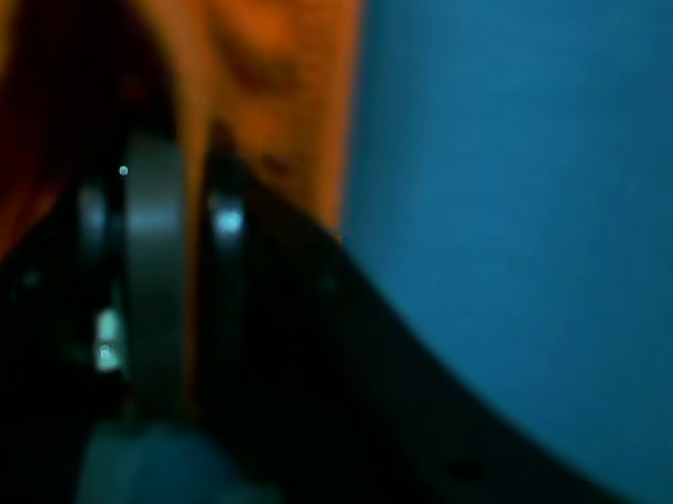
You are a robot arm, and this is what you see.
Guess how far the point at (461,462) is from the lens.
2.4 inches.
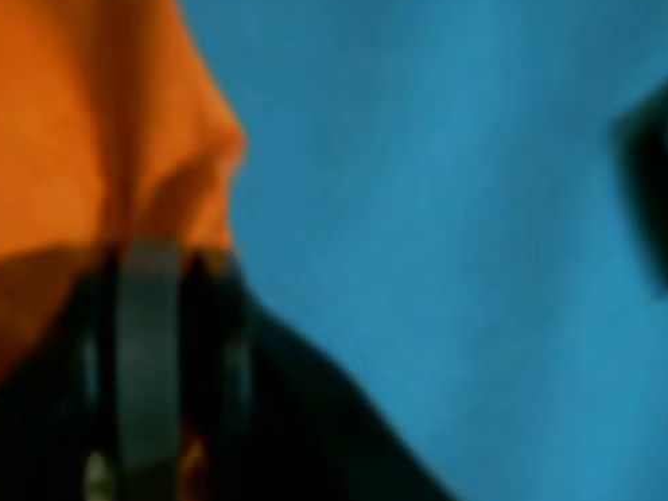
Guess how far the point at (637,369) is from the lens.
6.4 inches.
